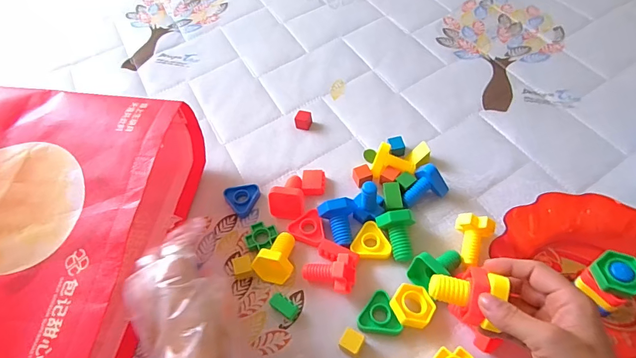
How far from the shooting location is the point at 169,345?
305 mm

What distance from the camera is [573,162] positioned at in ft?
1.705

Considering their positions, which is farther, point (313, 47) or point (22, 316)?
point (313, 47)

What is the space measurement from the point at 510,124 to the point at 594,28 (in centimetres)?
27.2

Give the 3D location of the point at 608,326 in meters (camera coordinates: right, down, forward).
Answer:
(0.293, 0.149, 0.398)

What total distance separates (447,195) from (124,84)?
0.551 m

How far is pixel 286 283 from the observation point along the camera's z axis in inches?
17.77

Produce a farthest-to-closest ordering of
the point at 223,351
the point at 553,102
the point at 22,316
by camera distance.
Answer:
the point at 553,102, the point at 22,316, the point at 223,351

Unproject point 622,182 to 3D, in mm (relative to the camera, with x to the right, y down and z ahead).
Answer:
(383, 5, 496)

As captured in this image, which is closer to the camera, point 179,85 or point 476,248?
point 476,248

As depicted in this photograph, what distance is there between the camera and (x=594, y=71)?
1.970 feet

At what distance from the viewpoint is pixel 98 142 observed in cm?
43.4

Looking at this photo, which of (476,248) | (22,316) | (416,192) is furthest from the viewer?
(416,192)

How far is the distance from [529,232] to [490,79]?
0.270 meters

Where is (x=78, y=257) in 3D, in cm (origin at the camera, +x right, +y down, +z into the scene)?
(-23.5, 7.6, 38.7)

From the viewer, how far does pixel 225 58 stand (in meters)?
0.694

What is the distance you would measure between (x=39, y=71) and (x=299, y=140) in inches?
19.43

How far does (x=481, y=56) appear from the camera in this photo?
64.4 cm

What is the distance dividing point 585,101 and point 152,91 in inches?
26.41

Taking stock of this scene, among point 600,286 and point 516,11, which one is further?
point 516,11

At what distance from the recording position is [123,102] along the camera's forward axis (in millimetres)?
466

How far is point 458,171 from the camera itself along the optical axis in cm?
52.4

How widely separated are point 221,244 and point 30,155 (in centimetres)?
23.1
